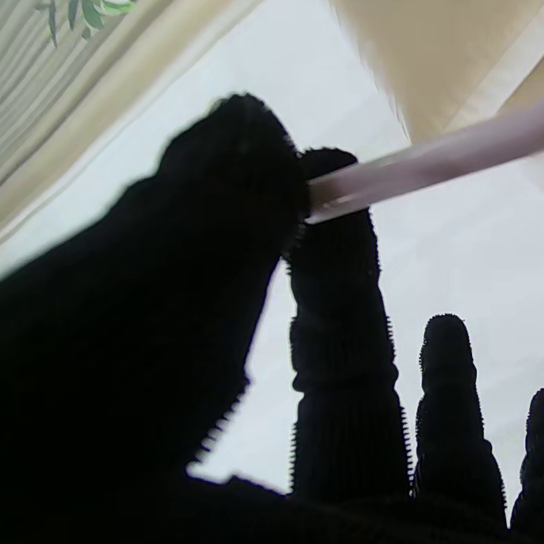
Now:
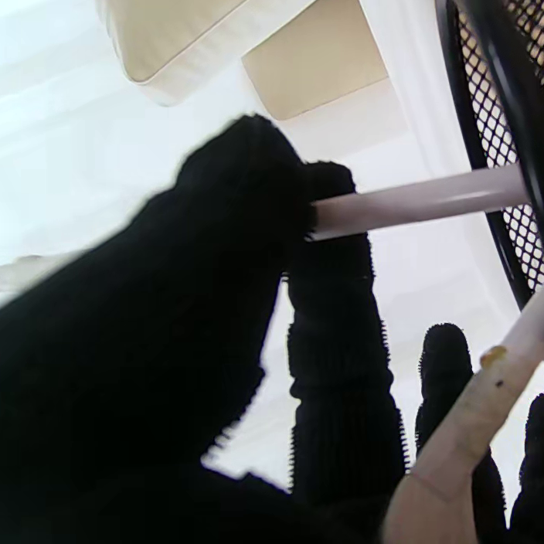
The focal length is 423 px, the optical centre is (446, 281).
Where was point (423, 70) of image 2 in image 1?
out of view
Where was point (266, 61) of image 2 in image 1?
[512, 109]
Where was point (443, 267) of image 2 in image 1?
out of view
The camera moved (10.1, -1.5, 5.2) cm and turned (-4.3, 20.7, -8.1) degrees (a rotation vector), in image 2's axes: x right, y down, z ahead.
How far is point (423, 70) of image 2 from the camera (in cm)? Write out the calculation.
In image 1: out of view, so can't triangulate
Depth ≈ 40.3 cm
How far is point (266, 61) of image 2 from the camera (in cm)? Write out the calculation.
In image 1: (512, 109)
Lens distortion: small
Corrected for the turn = (512, 109) rotated by (4.3, -20.7, 8.1) degrees = (385, 71)
Shift in x = 385 − 266 = 119 px
Pixels from centre = 385 − 446 = -61 px
Depth = (focal length × move right − pixels from centre × move ahead) / shift = (423 × 10.1 − (-61) × 5.2) / 119 = (4272.3 − (-317.2)) / 119 = 4589.5 / 119 = 38.6 cm
